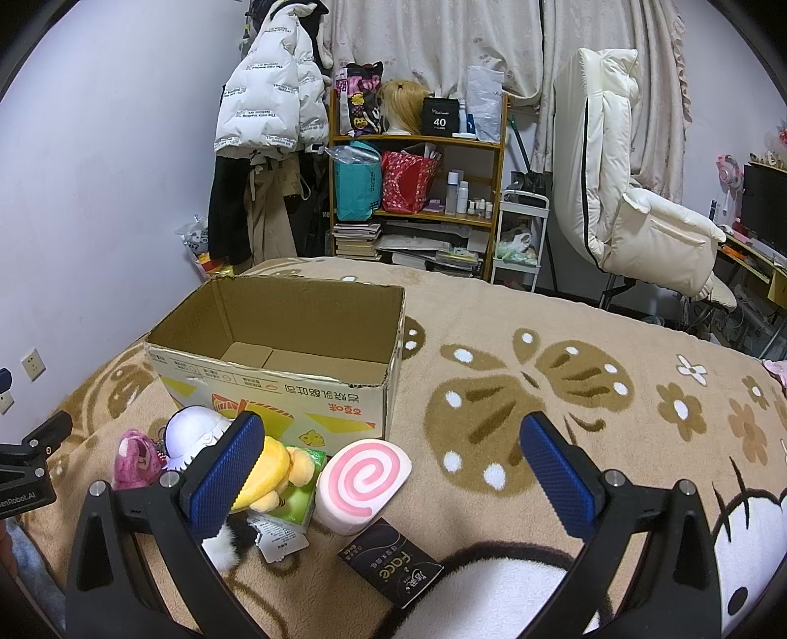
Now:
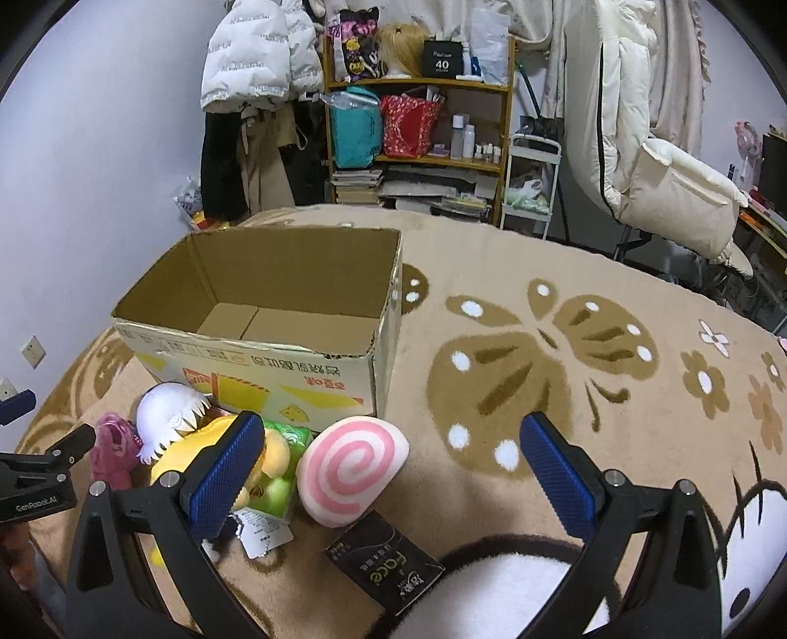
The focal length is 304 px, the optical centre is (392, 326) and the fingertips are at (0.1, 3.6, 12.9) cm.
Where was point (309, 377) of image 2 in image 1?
[332, 404]
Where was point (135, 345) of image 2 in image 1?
[165, 370]
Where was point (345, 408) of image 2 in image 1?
[358, 432]
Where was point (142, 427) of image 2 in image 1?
[172, 442]
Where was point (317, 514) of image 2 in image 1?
[335, 516]
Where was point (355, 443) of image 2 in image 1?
[368, 459]
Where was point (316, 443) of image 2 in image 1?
[335, 459]
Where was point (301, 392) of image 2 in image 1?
[322, 419]
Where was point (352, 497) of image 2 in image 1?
[365, 503]
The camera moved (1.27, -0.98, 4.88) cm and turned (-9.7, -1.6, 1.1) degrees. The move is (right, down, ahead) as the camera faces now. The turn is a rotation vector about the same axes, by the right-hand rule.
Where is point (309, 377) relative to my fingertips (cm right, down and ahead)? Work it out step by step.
Same point in image 1: (332, 404)
Lens distortion: small
Without the rotation = (332, 404) rotated by (9.7, 1.6, -1.1) degrees = (343, 352)
Shift in x = 343 − 309 = 34 px
Pixels from centre = 343 − 392 = -49 px
Depth = (focal length × move right − pixels from centre × move ahead) ÷ shift = (304 × 1.27 − (-49) × 4.88) ÷ 34 = (386.08 − (-239.12)) ÷ 34 = 625.2 ÷ 34 = 18.4 cm
Right of the camera ≈ -5.2 cm
Down from the camera ≈ 3.2 cm
Offset = (right, down, depth) − fingertips = (-5.2, 3.2, 18.4) − (0.1, 3.6, 12.9) = (-5.3, -0.4, 5.5) cm
Is that point where the fingertips would close? no
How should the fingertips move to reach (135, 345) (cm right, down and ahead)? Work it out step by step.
Same point in image 1: (165, 370)
Lens distortion: too large to triangulate
Estimated depth ≈ 19.7 cm
Right of the camera ≈ -22.8 cm
Down from the camera ≈ 1.7 cm
Offset = (right, down, depth) − fingertips = (-22.8, 1.7, 19.7) − (0.1, 3.6, 12.9) = (-22.9, -1.9, 6.8) cm
Is that point where the fingertips would close? no
